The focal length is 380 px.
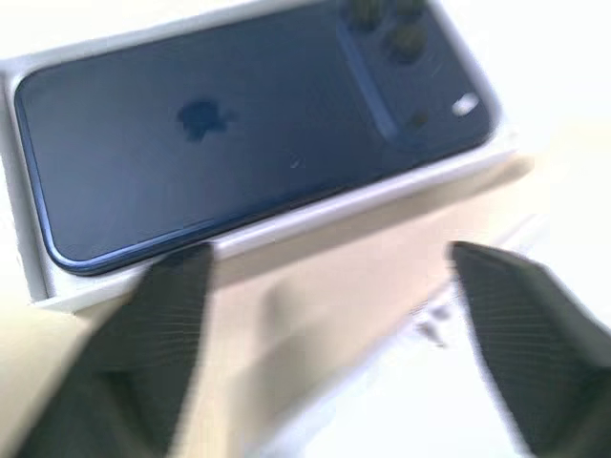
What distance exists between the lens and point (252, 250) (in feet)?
0.428

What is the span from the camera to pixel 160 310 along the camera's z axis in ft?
0.225

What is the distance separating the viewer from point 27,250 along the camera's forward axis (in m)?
0.112

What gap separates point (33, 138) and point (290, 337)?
106mm

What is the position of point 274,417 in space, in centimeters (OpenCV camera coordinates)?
(-0.8, 5.8, 11.4)

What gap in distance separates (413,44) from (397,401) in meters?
0.133

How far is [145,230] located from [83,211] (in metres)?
0.020

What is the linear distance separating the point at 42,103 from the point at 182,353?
0.347ft

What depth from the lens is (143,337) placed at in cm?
6.4

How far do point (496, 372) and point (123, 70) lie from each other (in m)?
0.147

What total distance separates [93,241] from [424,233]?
11.2 centimetres

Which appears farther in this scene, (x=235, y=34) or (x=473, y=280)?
(x=235, y=34)

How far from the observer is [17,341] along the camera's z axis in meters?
0.110

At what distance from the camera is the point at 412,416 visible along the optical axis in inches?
4.45

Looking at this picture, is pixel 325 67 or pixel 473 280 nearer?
pixel 473 280

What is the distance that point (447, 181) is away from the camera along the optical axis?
0.486 ft

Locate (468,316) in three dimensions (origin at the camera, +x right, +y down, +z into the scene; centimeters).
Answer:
(4.1, 2.2, 9.3)

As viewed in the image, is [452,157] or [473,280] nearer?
[473,280]

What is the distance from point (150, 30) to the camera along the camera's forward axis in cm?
14.3

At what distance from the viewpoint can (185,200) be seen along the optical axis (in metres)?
0.119

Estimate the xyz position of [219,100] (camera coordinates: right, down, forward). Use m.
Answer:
(-0.029, -0.045, 0.133)
